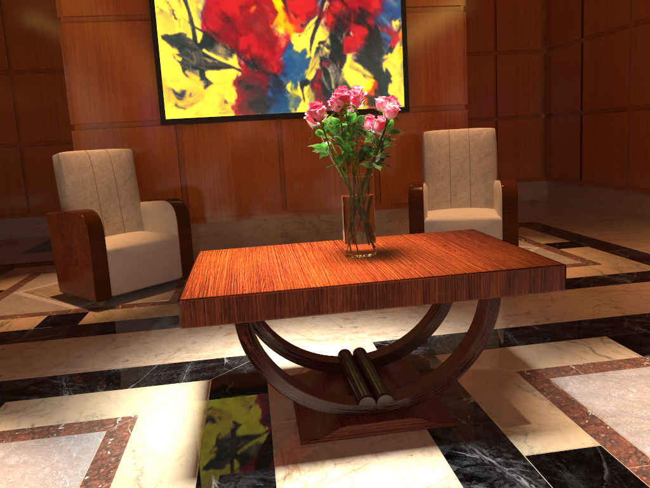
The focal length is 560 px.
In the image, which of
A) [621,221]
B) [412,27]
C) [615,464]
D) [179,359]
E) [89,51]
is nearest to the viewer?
[615,464]

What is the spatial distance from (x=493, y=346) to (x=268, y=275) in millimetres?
1227

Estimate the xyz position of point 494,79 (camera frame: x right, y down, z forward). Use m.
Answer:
(2.11, -1.78, 7.03)

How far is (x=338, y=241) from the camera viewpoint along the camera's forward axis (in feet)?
7.58

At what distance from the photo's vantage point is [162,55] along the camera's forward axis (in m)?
4.31

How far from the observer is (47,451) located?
184 cm

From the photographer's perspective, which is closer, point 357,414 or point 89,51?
point 357,414

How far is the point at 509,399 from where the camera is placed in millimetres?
2004

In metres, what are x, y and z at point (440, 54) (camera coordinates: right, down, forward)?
(0.96, -1.38, 4.67)

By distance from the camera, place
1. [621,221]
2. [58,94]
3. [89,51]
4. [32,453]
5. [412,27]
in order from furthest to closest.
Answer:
[58,94] → [621,221] → [412,27] → [89,51] → [32,453]

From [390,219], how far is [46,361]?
9.74ft

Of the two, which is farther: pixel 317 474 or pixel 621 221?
pixel 621 221

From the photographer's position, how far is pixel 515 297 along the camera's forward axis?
10.5 feet

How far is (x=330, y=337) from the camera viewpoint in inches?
108

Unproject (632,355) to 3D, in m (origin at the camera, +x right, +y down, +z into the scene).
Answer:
(1.27, 0.55, 2.32)

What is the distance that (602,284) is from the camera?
11.0 ft

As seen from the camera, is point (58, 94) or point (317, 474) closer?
point (317, 474)

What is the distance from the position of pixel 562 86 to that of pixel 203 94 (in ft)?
14.8

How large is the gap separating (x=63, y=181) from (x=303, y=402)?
105 inches

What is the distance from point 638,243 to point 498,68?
3.31 meters

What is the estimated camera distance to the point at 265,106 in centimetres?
447

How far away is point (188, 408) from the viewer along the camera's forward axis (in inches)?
81.9

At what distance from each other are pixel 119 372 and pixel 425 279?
59.7 inches
